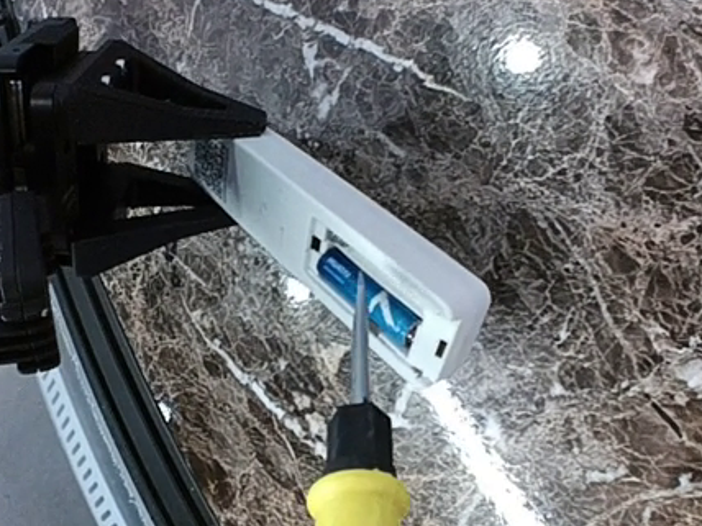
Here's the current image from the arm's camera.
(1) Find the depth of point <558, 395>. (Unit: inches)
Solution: The camera is 7.7 in from point <558, 395>.
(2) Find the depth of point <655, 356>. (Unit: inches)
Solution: The camera is 7.0 in from point <655, 356>.
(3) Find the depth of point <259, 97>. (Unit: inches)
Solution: The camera is 11.0 in from point <259, 97>.
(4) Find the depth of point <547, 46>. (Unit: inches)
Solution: The camera is 8.0 in from point <547, 46>.
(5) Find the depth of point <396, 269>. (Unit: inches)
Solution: The camera is 6.4 in from point <396, 269>.
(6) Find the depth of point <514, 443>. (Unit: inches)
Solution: The camera is 8.0 in from point <514, 443>.
